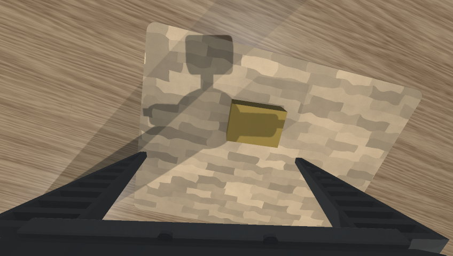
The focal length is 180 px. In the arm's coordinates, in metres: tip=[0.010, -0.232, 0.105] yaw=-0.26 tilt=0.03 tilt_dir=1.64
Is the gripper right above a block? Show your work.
Block: pixel (255, 123)
Going straight down, the gripper lands at: (224, 109)
Gap right in the picture ≈ 0.039 m
Gap up in the picture ≈ -0.008 m
Picture right, in the arm's axes = (cos(yaw), sin(yaw)) = (cos(-0.26), sin(-0.26)) = (0.966, -0.257)
Picture up, in the arm's axes = (-sin(yaw), cos(yaw)) = (0.257, 0.966)
Move = gap right × picture right + gap up × picture up = 0.039 × (0.966, -0.257) + (-0.008) × (0.257, 0.966) = (0.036, -0.018) m
Target = tip + move = (0.010, -0.232) + (0.036, -0.018) = (0.046, -0.250) m
Distance to move = √(0.036² + (-0.018)²) = 0.040 m
Lined up (within 0.02 m)? 0.040 ≥ 0.02, so no
